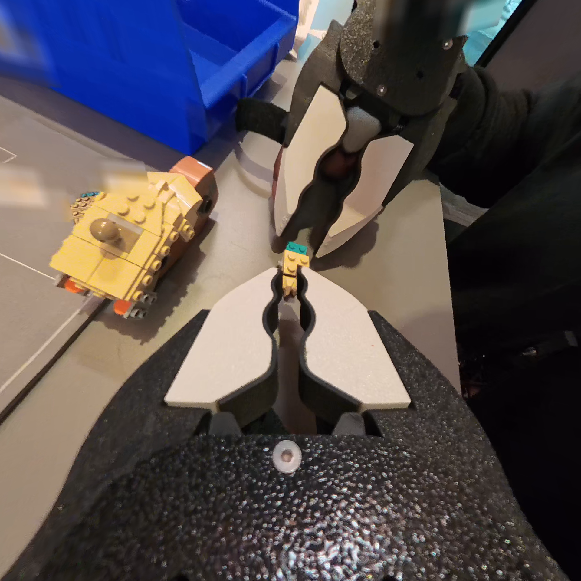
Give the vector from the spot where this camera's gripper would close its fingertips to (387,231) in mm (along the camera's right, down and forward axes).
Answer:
(95, -46, 94)

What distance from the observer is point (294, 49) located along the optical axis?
0.316 metres

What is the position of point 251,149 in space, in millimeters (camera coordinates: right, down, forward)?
(-37, -133, 230)

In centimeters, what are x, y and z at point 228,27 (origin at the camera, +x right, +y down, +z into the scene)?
(-6.8, -29.2, 27.1)

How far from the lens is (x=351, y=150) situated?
0.618 feet

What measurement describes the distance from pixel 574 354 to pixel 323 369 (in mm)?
206

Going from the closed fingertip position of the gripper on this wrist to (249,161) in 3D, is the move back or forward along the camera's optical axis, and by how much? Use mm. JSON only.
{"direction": "forward", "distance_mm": 80}

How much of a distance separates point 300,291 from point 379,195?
0.311 feet

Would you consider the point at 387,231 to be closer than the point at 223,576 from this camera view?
No

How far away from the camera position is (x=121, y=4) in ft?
0.409

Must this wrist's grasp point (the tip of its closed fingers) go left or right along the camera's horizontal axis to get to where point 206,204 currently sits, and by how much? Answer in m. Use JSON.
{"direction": "left", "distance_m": 0.056}

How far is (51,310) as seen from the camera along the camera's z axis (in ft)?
0.425

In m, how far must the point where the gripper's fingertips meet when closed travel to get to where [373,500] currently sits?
0.112

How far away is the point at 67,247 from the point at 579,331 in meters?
0.304

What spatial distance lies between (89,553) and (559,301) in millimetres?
269

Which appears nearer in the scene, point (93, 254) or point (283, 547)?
point (283, 547)

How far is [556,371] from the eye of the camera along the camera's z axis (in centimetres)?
17.1

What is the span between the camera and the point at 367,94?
0.487ft

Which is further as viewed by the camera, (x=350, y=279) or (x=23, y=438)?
(x=350, y=279)

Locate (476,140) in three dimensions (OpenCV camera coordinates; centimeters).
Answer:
(20.0, -16.2, 26.3)

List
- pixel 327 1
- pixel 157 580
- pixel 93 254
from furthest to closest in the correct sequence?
pixel 327 1 > pixel 93 254 > pixel 157 580

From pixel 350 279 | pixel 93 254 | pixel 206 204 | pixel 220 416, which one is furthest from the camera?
pixel 350 279

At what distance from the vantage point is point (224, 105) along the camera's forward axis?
7.13 inches

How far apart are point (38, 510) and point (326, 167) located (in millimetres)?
264

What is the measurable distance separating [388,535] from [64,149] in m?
0.259

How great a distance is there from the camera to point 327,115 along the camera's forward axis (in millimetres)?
151

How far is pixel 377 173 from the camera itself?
15.8 centimetres
